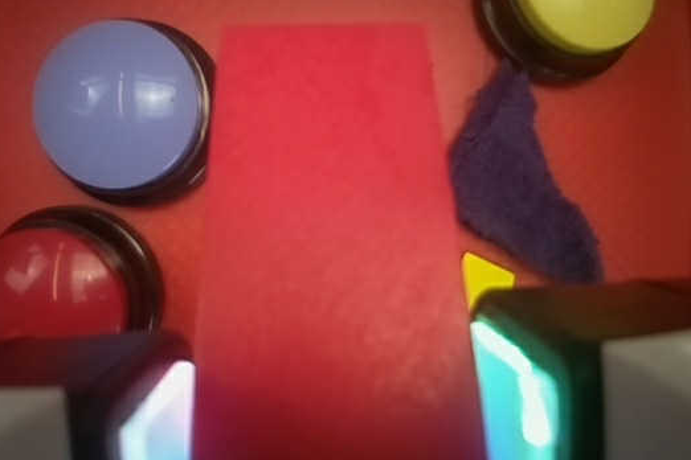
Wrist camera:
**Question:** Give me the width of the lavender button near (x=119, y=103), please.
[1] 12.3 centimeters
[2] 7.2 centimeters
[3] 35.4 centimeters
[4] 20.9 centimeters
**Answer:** 2

